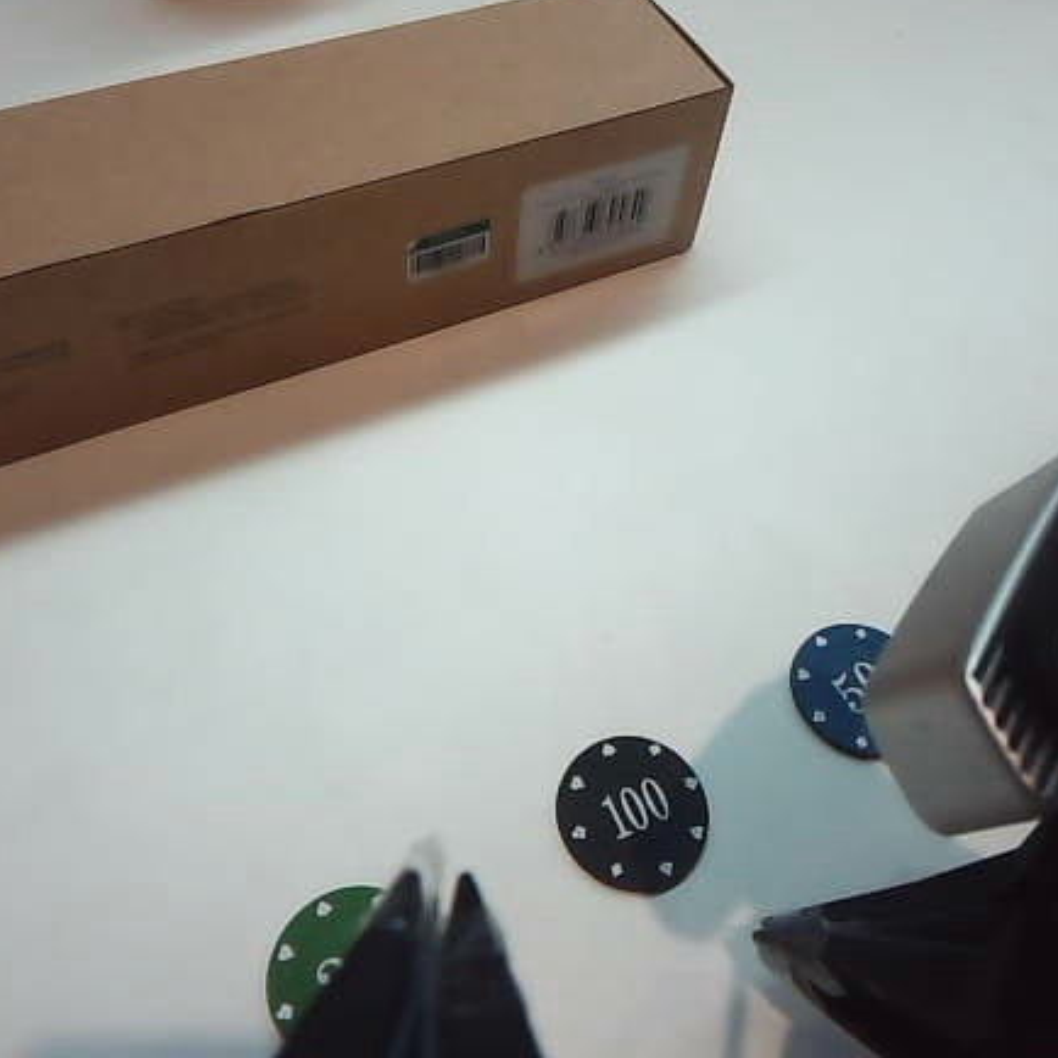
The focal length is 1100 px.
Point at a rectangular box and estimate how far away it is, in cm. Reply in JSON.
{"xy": [201, 227], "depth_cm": 29.0}
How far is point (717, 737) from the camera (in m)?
0.293
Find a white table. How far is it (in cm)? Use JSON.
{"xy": [1008, 203], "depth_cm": 42.8}
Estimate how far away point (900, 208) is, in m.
0.420
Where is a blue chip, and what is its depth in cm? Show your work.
Location: (837, 683)
Edges: (829, 747), (841, 625)
Span in pixels = √((841 - 829)² + (747 - 625)²) = 123 px
Physical span ≈ 3.6 cm
Distance = focal length × physical span / span in pixels = 1100 × 3.6 / 123 = 32.2 cm
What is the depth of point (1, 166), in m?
0.294
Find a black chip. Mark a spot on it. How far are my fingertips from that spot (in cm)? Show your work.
Where the fingertips would meet: at (431, 919), depth ≈ 9.5 cm
Black chip: at (632, 815), depth ≈ 27.8 cm
Ahead = object depth - fingertip depth = 27.8 - 9.5 = 18.3 cm
Right of the fingertips ≈ 3.2 cm
Down from the fingertips ≈ 4.7 cm
Straight-line distance = √(ahead² + right² + down²) = √(18.3² + 3.2² + 4.7²) = 19.2 cm
